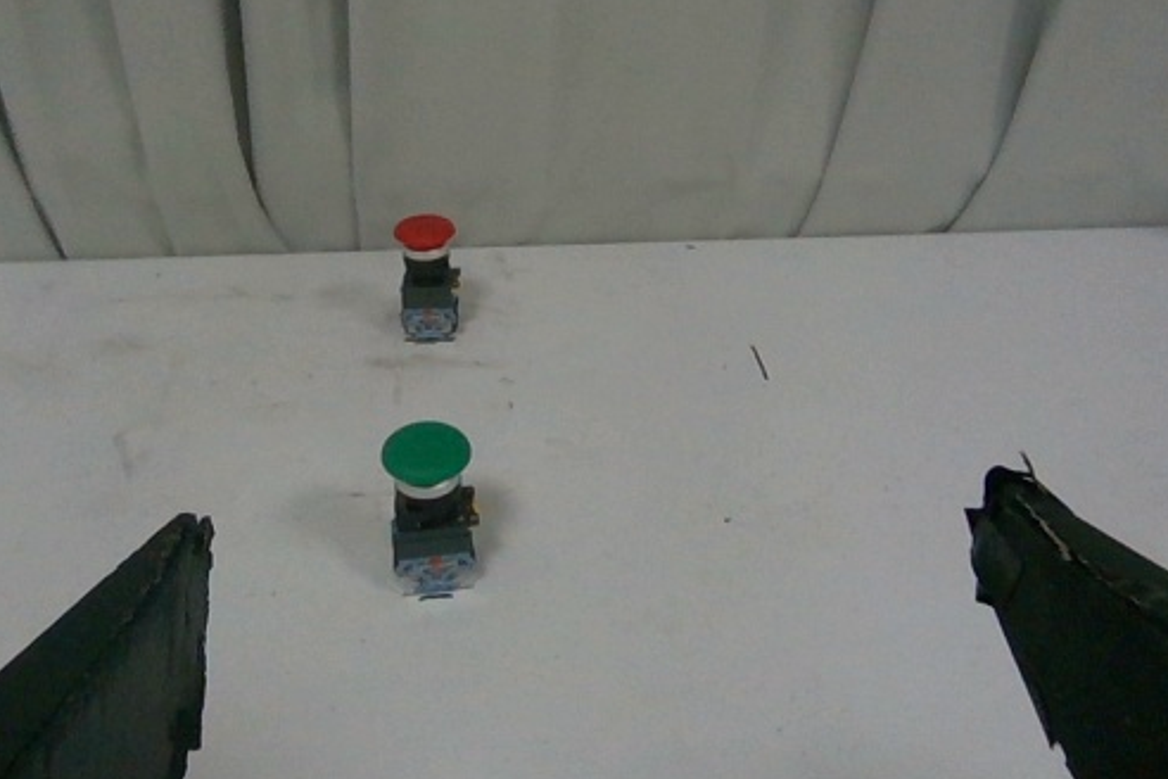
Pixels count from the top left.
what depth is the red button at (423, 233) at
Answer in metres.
0.577 metres.
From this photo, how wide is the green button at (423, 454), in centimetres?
3.7 centimetres.
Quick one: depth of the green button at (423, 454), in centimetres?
39.3 centimetres.
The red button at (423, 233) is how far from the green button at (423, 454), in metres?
0.212 metres.
